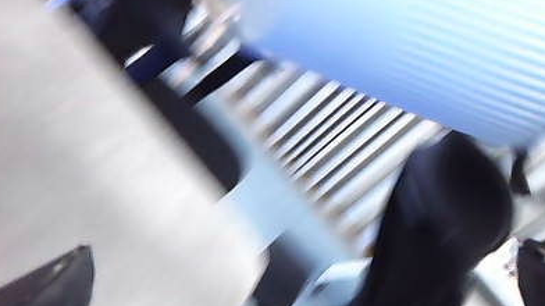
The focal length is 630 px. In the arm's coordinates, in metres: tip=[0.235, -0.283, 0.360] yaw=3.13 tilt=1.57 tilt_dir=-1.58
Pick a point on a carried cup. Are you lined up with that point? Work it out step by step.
Carried cup: pixel (435, 10)
Spot straight below the gripper: below the image
Error right in the image ≈ 0.003 m
Error up in the image ≈ 0.092 m
Image right, in the arm's axes = (cos(yaw), sin(yaw)) = (cos(3.13), sin(3.13)) = (-1.000, 0.012)
Image up, in the arm's axes = (-sin(yaw), cos(yaw)) = (-0.012, -1.000)
Move = error right * image right + error up * image up = 0.003 * (-1.000, 0.012) + 0.092 * (-0.012, -1.000) = (-0.004, -0.092) m
New position = tip + move = (0.235, -0.283) + (-0.004, -0.092) = (0.231, -0.375) m
Length of the move = sqrt((-0.004)^2 + (-0.092)^2) = 0.092 m
Lined up (within 0.02 m)? 0.092 >= 0.02, so no
